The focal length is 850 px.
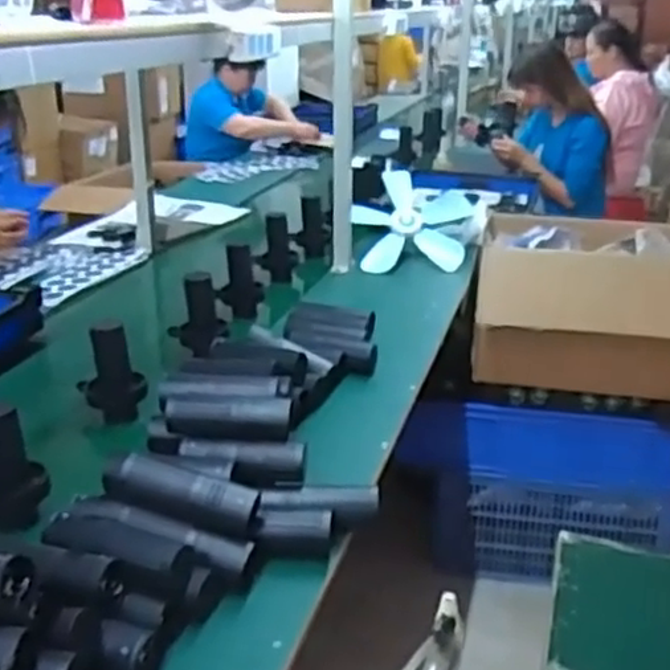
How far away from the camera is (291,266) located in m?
2.188

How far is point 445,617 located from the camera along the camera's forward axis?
0.631 m

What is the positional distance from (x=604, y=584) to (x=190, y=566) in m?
0.558

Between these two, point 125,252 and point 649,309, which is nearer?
point 649,309

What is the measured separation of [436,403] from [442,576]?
495 mm

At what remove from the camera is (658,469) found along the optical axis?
6.636 ft

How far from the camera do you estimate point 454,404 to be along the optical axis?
2074mm

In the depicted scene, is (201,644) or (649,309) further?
(649,309)

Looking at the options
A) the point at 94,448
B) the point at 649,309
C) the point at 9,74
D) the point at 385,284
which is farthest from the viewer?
the point at 385,284

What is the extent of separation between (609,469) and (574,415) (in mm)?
160

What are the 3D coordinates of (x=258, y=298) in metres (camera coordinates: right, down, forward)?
(-0.169, -0.082, 1.923)

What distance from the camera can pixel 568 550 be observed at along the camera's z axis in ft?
3.949

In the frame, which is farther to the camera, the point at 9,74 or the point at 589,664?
the point at 589,664

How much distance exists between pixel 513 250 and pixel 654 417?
52.5 cm

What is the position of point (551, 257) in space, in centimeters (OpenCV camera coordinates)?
(49.3, -17.6, 192.6)

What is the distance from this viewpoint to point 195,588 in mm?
940

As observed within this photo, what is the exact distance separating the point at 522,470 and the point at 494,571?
301 millimetres

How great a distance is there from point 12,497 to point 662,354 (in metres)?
1.427

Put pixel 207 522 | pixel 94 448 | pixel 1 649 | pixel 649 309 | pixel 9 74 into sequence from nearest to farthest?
pixel 1 649 → pixel 9 74 → pixel 207 522 → pixel 94 448 → pixel 649 309

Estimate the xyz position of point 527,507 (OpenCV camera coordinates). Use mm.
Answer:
(482, 430, 2124)

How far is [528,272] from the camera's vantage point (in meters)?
1.922

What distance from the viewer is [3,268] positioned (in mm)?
2162

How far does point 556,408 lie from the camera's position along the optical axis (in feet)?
6.685
